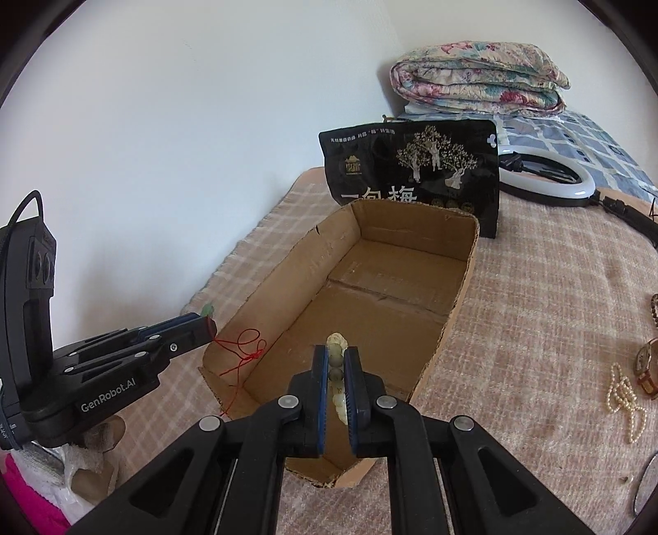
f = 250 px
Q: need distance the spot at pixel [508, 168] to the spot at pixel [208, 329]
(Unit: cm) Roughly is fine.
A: Roughly 53 cm in a straight line.
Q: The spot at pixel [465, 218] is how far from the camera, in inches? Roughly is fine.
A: Depth: 8 in.
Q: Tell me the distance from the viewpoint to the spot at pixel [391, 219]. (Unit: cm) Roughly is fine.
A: Around 29 cm.
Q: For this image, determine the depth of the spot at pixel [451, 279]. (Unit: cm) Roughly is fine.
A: About 24 cm from the camera.
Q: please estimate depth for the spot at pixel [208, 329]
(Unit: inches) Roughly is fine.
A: Estimated at 6 in.
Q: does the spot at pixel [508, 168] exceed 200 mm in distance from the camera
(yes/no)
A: Yes.
